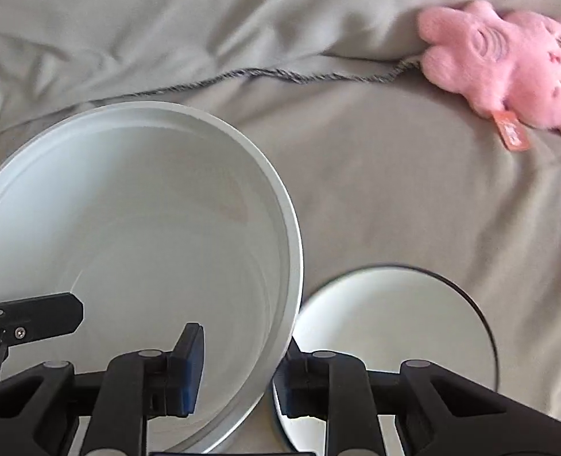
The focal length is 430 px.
point (x=344, y=30) vs point (x=462, y=207) depth delta (millimetres)	68
measured depth of point (x=378, y=205) (millimetres)	388
depth difference (point (x=338, y=234) farther than point (x=457, y=401)) (millimetres)	297
range to point (x=130, y=174) (millimetres)	152
point (x=173, y=371) depth from viewpoint (millimetres)	91
point (x=457, y=401) to point (x=173, y=371) straight line (millimetres)	62
range point (x=378, y=205) to point (x=130, y=174) (millimetres)	278
